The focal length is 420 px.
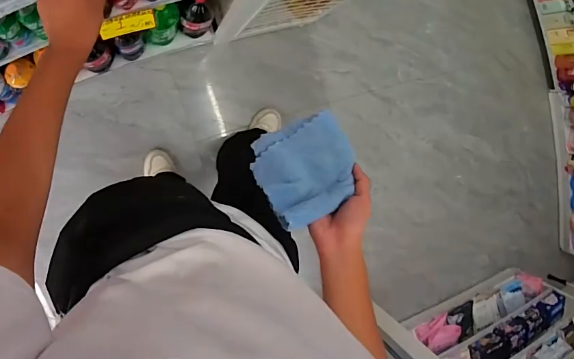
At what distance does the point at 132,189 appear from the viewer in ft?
1.598

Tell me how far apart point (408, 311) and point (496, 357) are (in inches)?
18.23

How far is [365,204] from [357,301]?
0.429ft

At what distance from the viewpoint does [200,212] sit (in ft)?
1.597

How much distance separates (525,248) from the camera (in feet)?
6.722

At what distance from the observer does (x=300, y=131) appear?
23.40 inches

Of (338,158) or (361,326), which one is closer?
(361,326)

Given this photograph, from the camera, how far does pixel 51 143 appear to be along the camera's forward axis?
15.17 inches

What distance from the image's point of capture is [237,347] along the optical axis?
0.279 meters

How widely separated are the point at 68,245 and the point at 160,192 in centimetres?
12.8

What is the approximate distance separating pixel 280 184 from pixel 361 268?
159mm

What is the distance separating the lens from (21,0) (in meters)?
0.549

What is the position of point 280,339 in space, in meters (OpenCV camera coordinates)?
(-0.003, 0.122, 0.308)

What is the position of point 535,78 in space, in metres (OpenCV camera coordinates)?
(1.330, -0.568, 1.904)

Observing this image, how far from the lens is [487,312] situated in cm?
180.0

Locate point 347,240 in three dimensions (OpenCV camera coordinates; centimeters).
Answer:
(8.0, 7.7, 54.4)

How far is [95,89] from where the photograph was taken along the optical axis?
51.09 inches

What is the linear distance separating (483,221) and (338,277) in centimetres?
161.6

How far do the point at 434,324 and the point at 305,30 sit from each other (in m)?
1.333
